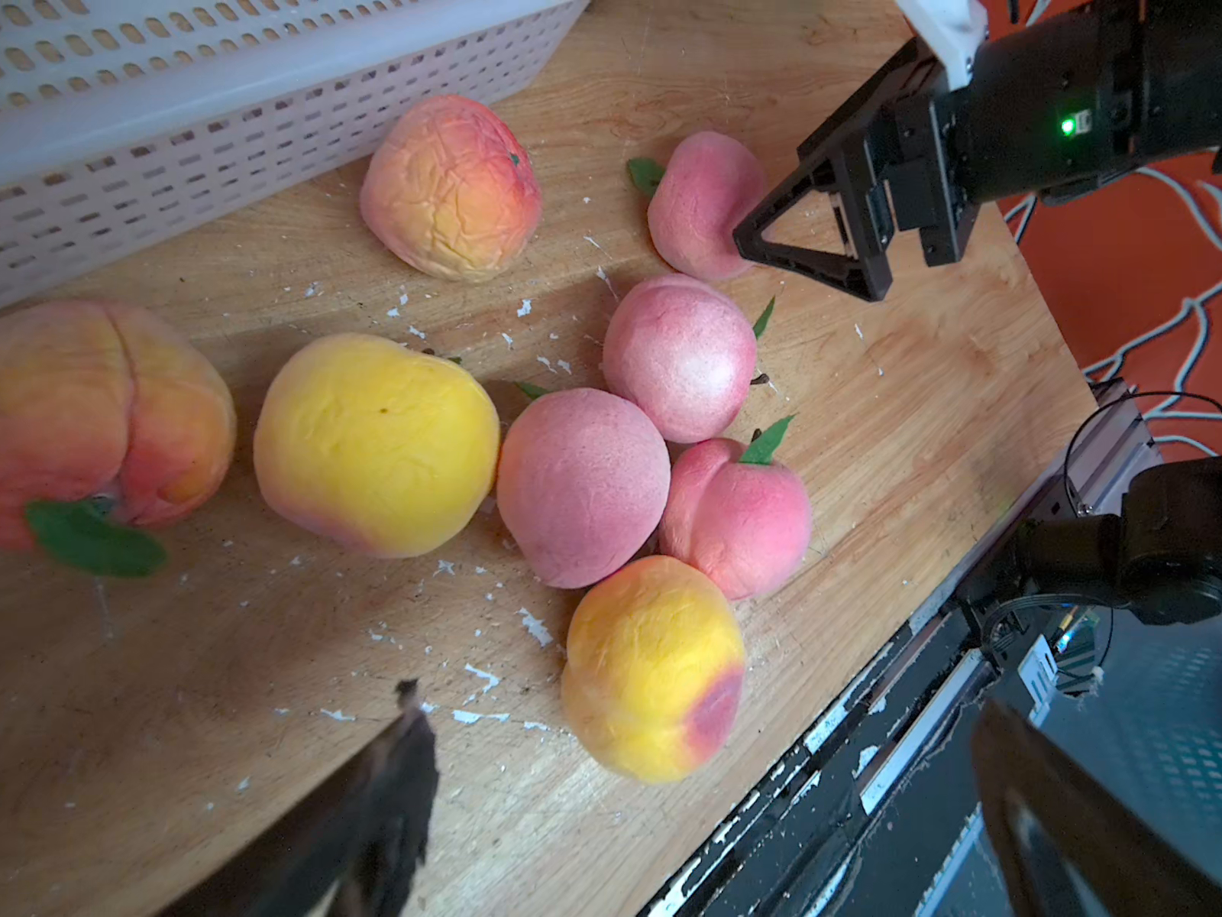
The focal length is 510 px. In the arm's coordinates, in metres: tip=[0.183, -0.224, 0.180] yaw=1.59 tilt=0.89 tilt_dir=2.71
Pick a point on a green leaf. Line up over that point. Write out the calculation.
Green leaf: at (74, 529)
Going straight down, the gripper lands at: (515, 668)
Error right in the image ≈ -0.136 m
Error up in the image ≈ 0.044 m
Image right, in the arm's axes = (cos(yaw), sin(yaw)) = (cos(1.59), sin(1.59)) = (-0.019, 1.000)
Image up, in the arm's axes = (-sin(yaw), cos(yaw)) = (-1.000, -0.019)
Move = error right × image right + error up × image up = -0.136 × (-0.019, 1.000) + 0.044 × (-1.000, -0.019) = (-0.041, -0.137) m
Target = tip + move = (0.183, -0.224) + (-0.041, -0.137) = (0.142, -0.361) m
Length of the move = √((-0.041)² + (-0.137)²) = 0.143 m
Lined up before moving (within 0.02 m)? 0.143 ≥ 0.02, so no
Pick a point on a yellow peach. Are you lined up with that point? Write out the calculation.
Yellow peach: at (379, 425)
Going straight down, the gripper lands at: (515, 668)
Error right in the image ≈ -0.063 m
Error up in the image ≈ 0.076 m
Image right, in the arm's axes = (cos(yaw), sin(yaw)) = (cos(1.59), sin(1.59)) = (-0.019, 1.000)
Image up, in the arm's axes = (-sin(yaw), cos(yaw)) = (-1.000, -0.019)
Move = error right × image right + error up × image up = -0.063 × (-0.019, 1.000) + 0.076 × (-1.000, -0.019) = (-0.075, -0.064) m
Target = tip + move = (0.183, -0.224) + (-0.075, -0.064) = (0.108, -0.288) m
Length of the move = √((-0.075)² + (-0.064)²) = 0.099 m
Lined up (within 0.02 m)? 0.099 ≥ 0.02, so no
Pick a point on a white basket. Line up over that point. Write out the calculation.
White basket: at (130, 116)
Going straight down, the gripper lands at: (515, 668)
Error right in the image ≈ -0.125 m
Error up in the image ≈ 0.130 m
Image right, in the arm's axes = (cos(yaw), sin(yaw)) = (cos(1.59), sin(1.59)) = (-0.019, 1.000)
Image up, in the arm's axes = (-sin(yaw), cos(yaw)) = (-1.000, -0.019)
Move = error right × image right + error up × image up = -0.125 × (-0.019, 1.000) + 0.130 × (-1.000, -0.019) = (-0.128, -0.127) m
Target = tip + move = (0.183, -0.224) + (-0.128, -0.127) = (0.055, -0.351) m
Length of the move = √((-0.128)² + (-0.127)²) = 0.180 m
Lined up before moving (within 0.02 m)? 0.180 ≥ 0.02, so no
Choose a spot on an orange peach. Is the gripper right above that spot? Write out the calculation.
Orange peach: at (450, 192)
Going straight down, the gripper lands at: (515, 668)
Error right in the image ≈ -0.053 m
Error up in the image ≈ 0.172 m
Image right, in the arm's axes = (cos(yaw), sin(yaw)) = (cos(1.59), sin(1.59)) = (-0.019, 1.000)
Image up, in the arm's axes = (-sin(yaw), cos(yaw)) = (-1.000, -0.019)
Move = error right × image right + error up × image up = -0.053 × (-0.019, 1.000) + 0.172 × (-1.000, -0.019) = (-0.171, -0.056) m
Target = tip + move = (0.183, -0.224) + (-0.171, -0.056) = (0.012, -0.280) m
Length of the move = √((-0.171)² + (-0.056)²) = 0.180 m
Lined up (within 0.02 m)? 0.180 ≥ 0.02, so no
